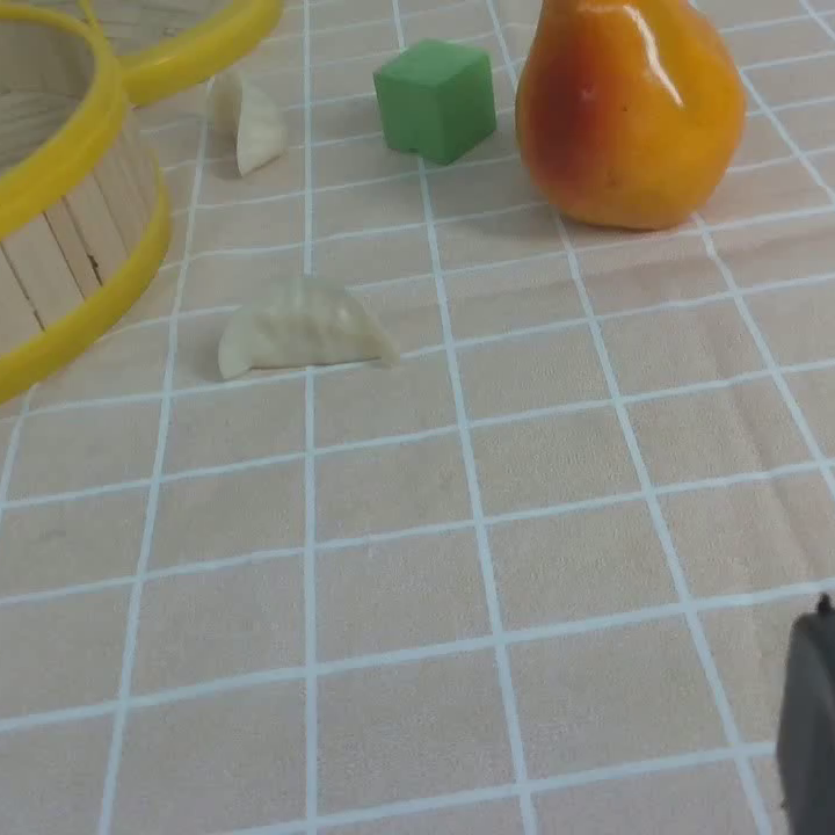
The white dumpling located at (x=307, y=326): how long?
0.054 m
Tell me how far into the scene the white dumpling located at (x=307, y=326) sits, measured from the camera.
0.362 m
